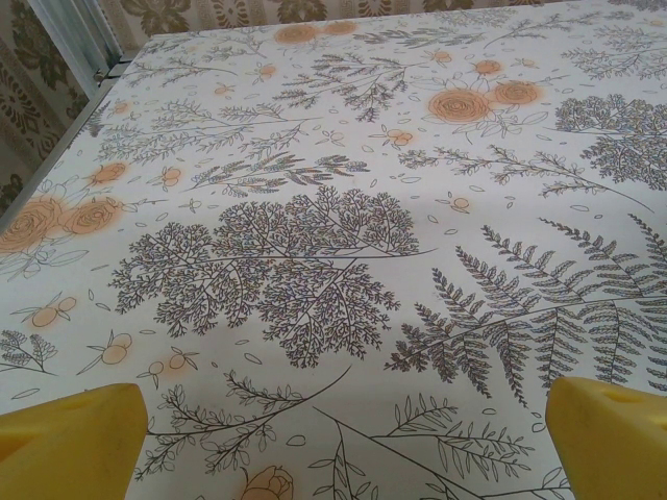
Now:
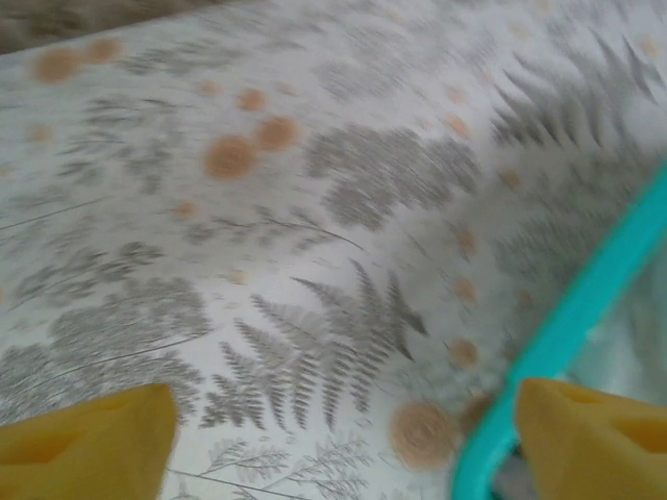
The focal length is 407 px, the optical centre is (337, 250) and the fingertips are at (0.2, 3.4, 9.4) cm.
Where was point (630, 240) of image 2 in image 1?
out of view
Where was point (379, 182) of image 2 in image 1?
[663, 147]
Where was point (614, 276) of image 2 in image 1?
out of view
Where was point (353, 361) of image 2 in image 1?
[649, 338]
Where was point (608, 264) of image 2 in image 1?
out of view
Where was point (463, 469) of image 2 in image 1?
out of view
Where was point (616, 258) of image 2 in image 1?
out of view
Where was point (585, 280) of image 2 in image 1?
out of view
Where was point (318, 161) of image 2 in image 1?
[574, 120]
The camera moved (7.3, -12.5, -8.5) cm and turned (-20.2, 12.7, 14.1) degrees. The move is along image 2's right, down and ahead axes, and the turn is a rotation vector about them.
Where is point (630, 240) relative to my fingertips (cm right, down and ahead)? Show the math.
Match in image 1: out of view, so can't triangulate
Depth ≈ 17.7 cm
Right of the camera ≈ 12.9 cm
Down from the camera ≈ -0.5 cm
From the fingertips = (right, down, depth) - fingertips = (12.9, -0.5, 17.7) - (0.2, 3.4, 9.4) = (12.7, -3.9, 8.3) cm
Between the fingers? no
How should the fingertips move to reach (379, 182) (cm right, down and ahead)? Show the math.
Match in image 1: (663, 147)
Lens distortion: small
Corrected for the turn = (663, 147) rotated by (20.2, -12.7, -14.1) degrees = (529, -74)
Shift in y = -74 - 182 = -256 px
Pixels from centre = -74 - 250 = -324 px
Depth = (focal length * move down - pixels from centre * move ahead) / shift = (407 * (-12.5) - (-324) * (-8.5)) / (-256) = (-5087.5 - 2754) / (-256) = -7841.5 / (-256) = 30.6 cm
Right of the camera = (x - centre x) * depth / focal length = (379 - 337) * 30.6 / 407 = 3.2 cm
Down from the camera = (y - centre y) * depth / focal length = (182 - 250) * 30.6 / 407 = -5.1 cm
From the fingertips = (right, down, depth) - fingertips = (3.2, -5.1, 30.6) - (0.2, 3.4, 9.4) = (3.0, -8.5, 21.2) cm
Between the fingers? no
